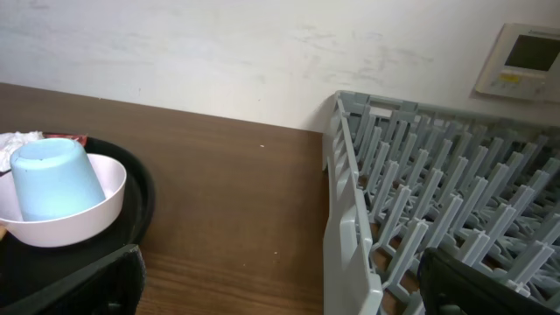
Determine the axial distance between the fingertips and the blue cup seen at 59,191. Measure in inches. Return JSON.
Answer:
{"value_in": 6.0}
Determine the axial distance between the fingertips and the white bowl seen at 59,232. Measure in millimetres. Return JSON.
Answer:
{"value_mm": 138}
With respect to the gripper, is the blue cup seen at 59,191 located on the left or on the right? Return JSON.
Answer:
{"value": "left"}
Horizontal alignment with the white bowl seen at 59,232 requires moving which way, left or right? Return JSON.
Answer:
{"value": "left"}
